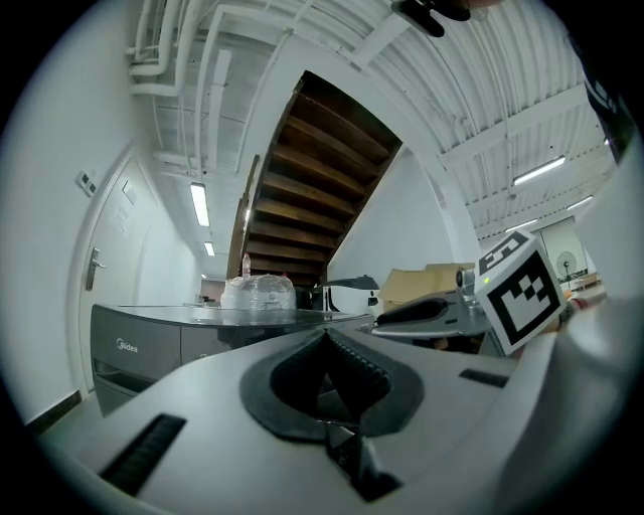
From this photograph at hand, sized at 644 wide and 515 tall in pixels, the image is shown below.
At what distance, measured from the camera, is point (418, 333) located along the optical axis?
0.421 ft

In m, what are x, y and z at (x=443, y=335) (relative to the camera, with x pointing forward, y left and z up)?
(0.109, -0.111, -0.074)

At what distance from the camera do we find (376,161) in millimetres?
1542

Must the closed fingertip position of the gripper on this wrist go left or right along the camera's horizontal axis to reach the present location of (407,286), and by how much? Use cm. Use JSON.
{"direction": "right", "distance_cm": 46.1}

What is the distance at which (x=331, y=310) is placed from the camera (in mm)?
1337

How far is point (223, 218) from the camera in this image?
272.1cm

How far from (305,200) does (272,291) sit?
103.3cm

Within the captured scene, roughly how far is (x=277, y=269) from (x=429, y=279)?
179.7cm

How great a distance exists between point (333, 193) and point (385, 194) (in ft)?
2.04

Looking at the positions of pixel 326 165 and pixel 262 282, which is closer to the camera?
pixel 262 282

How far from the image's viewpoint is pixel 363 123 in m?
1.20

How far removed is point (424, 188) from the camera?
128.2 cm

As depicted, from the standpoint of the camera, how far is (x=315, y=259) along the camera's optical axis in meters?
2.19

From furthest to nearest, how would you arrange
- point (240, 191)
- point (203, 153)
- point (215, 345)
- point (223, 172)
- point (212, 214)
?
1. point (212, 214)
2. point (240, 191)
3. point (223, 172)
4. point (203, 153)
5. point (215, 345)

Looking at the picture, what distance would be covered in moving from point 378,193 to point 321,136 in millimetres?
946

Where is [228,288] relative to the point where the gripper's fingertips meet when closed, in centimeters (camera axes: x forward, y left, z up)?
(92.2, 72.3, -19.1)

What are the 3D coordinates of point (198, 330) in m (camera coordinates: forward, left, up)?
(0.169, 0.179, -0.107)

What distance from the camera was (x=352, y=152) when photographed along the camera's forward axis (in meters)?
1.39

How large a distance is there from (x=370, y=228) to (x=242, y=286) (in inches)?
59.37

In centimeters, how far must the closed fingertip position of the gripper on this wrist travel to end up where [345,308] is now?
122.2

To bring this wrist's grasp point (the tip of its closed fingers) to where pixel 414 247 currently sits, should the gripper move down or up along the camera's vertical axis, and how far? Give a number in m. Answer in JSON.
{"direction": "up", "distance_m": 0.133}

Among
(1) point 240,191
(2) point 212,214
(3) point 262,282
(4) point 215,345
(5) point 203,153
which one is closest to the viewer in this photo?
(4) point 215,345

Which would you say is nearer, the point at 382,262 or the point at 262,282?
the point at 262,282

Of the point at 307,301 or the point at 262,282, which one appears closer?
the point at 262,282

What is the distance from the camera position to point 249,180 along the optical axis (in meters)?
1.56

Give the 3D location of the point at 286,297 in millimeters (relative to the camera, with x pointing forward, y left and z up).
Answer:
(1119, 281, -315)

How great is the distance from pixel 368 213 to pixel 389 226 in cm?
36.8
